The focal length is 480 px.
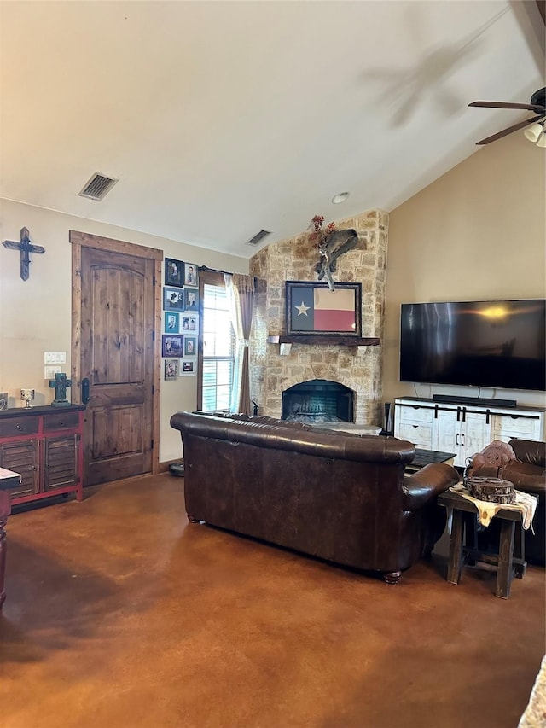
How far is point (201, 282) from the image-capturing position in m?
6.01

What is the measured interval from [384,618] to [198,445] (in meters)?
1.82

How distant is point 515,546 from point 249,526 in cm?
187

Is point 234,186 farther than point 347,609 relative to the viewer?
Yes

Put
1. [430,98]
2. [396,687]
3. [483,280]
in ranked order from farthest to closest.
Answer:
[483,280]
[430,98]
[396,687]

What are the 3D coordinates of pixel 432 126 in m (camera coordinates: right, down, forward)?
(1.67, -2.48, 5.01)

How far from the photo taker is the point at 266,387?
6.42 meters

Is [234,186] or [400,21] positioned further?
[234,186]

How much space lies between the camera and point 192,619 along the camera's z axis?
102 inches

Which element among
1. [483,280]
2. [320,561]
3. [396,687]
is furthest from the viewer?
[483,280]

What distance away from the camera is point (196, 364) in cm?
602

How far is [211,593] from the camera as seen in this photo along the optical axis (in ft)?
9.41

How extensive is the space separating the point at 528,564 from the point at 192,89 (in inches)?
167

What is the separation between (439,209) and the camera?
6.22m

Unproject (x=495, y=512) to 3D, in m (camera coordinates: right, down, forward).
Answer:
(1.29, 0.86, 2.79)

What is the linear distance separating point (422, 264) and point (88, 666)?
570 centimetres

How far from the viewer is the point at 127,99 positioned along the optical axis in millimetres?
3543

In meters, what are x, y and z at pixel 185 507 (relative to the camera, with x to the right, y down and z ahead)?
(-0.75, 1.22, 4.09)

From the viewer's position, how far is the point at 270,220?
5.95 meters

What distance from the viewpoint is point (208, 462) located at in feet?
12.2

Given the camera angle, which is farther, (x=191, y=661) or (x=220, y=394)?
(x=220, y=394)

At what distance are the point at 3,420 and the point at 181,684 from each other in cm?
274

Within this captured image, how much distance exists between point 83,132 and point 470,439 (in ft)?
16.3
